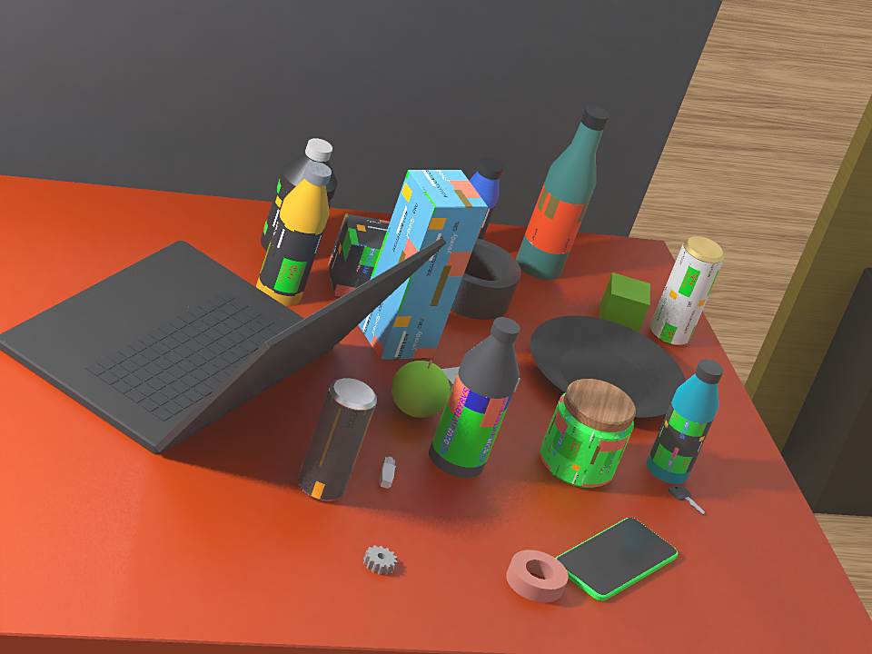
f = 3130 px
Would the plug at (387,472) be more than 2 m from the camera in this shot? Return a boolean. True
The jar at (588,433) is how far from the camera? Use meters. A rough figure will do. That's 3.5 m.
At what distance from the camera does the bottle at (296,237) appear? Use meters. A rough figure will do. The bottle at (296,237) sits about 3.6 m away.
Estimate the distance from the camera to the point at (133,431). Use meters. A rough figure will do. 3.4 m.
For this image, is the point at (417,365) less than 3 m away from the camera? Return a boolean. False
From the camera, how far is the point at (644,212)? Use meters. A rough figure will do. That's 5.8 m.
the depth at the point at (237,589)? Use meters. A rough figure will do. 3.2 m from the camera.
